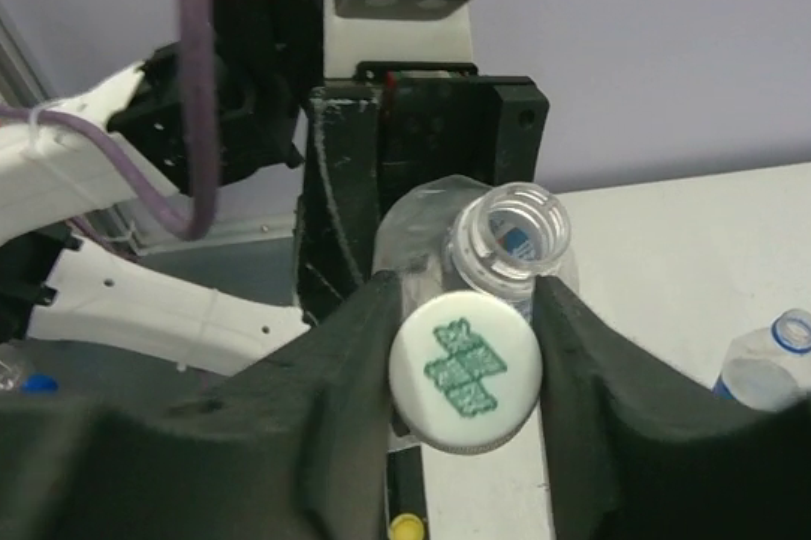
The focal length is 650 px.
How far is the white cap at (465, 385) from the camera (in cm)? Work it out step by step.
Actual size ≈ 2.9 cm
Edge pixels: (465, 290), (465, 452)
Apparent size = 452 - 290 = 162 px
Distance from the camera = focal length * actual size / apparent size = 650 * 2.9 / 162 = 11.6 cm
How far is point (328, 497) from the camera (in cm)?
7.8
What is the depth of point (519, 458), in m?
0.624
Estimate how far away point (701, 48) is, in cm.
73.1
